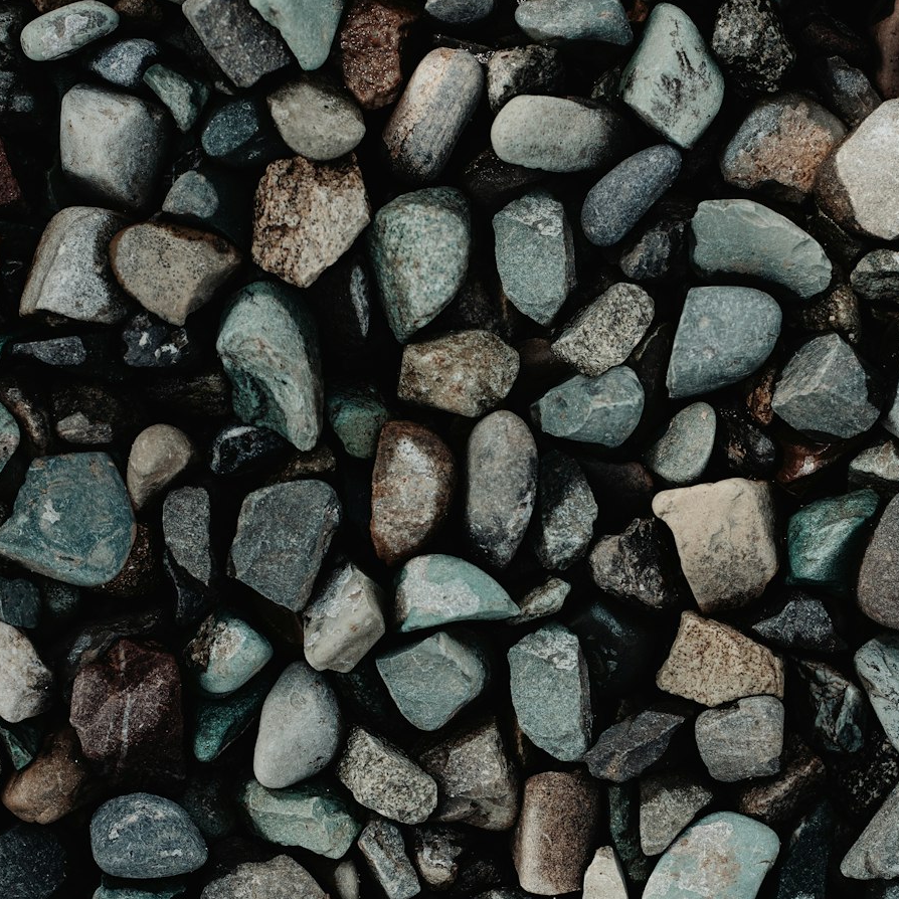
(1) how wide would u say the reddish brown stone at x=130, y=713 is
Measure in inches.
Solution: 1.1 inches
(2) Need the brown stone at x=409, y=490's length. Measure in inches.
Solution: 1.4 inches
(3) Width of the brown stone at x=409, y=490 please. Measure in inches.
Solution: 0.8 inches
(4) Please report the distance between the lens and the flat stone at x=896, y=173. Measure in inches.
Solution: 17.6 inches
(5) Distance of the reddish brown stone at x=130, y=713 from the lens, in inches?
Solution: 17.9 inches
